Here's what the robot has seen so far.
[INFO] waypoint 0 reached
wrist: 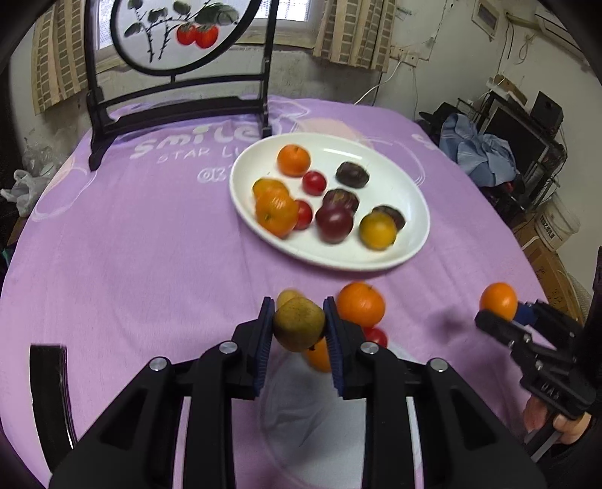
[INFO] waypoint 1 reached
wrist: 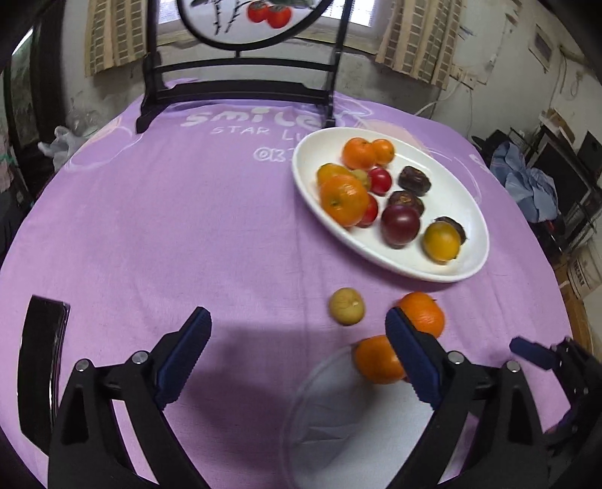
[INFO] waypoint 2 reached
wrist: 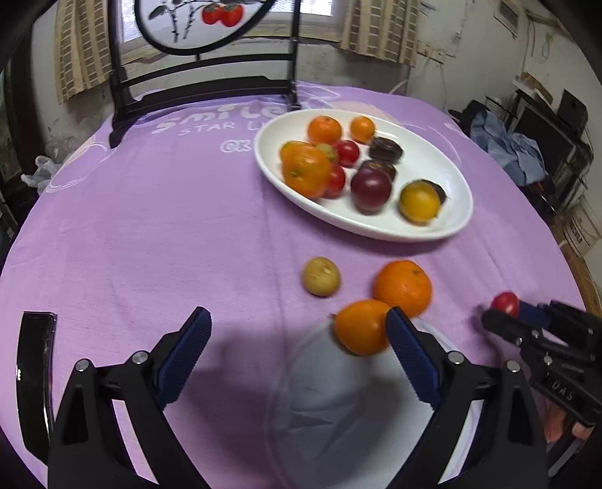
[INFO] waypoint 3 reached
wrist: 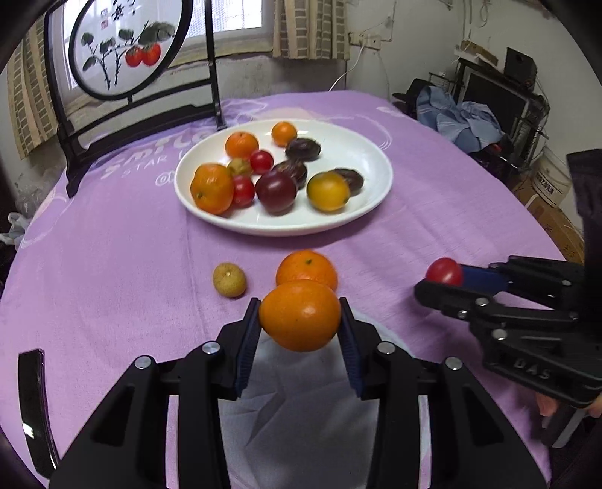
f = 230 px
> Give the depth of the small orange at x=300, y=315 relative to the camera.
9.5 cm
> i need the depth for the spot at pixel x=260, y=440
10.7 cm
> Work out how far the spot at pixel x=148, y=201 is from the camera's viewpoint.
24.9 cm
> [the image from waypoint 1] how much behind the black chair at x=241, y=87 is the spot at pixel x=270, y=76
46.7 cm
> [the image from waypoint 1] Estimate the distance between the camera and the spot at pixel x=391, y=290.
18.9 cm
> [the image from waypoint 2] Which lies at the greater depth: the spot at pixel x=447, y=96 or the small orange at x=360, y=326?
the spot at pixel x=447, y=96
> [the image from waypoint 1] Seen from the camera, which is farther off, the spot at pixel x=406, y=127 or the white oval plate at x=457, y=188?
the spot at pixel x=406, y=127
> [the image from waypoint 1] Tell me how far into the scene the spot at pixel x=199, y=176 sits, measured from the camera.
23.9 cm
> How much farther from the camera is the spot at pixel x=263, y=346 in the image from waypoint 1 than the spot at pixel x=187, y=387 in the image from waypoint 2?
3.5 cm
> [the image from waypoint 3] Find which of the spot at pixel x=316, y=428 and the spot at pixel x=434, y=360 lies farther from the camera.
the spot at pixel x=434, y=360
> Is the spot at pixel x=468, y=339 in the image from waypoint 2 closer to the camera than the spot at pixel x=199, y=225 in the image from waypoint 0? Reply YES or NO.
YES
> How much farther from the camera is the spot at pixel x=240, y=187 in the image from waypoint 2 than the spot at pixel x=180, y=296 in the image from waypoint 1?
6.5 cm
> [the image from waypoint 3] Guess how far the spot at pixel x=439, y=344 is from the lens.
14.6 cm
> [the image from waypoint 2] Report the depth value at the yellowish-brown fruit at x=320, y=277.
14.7 cm
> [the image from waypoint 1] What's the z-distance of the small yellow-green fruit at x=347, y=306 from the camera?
15.3 cm
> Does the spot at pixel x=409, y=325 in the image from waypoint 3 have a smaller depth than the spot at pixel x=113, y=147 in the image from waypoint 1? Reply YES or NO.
YES
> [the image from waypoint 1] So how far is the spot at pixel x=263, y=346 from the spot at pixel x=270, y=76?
105.5 cm
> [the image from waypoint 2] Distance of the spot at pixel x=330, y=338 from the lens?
14.3 cm
